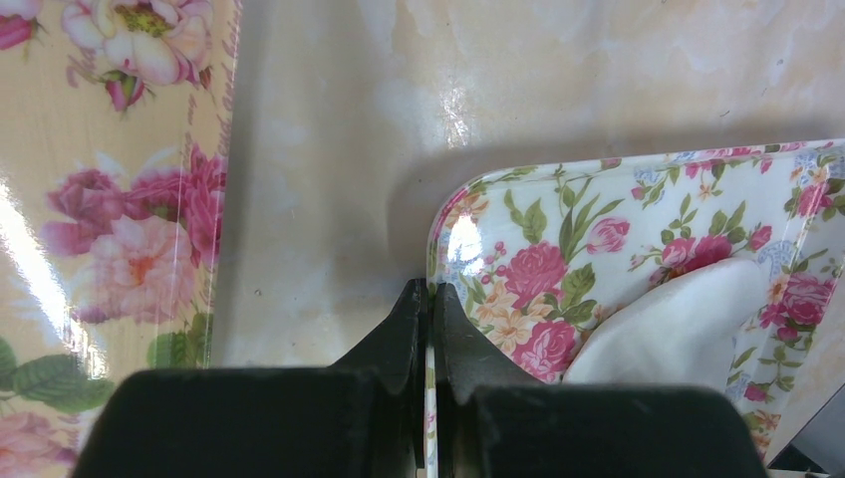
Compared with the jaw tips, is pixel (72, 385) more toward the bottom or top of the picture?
Pixel (72, 385) is nearer the bottom of the picture than the jaw tips.
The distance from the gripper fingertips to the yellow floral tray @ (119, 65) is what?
Around 106 mm, I'd say.
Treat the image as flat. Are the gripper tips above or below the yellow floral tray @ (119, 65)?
The gripper tips appear below the yellow floral tray @ (119, 65) in the image.
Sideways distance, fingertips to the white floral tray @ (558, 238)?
About 48 mm to the right, I think.
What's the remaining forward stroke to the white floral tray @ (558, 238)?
Around 22 mm forward.
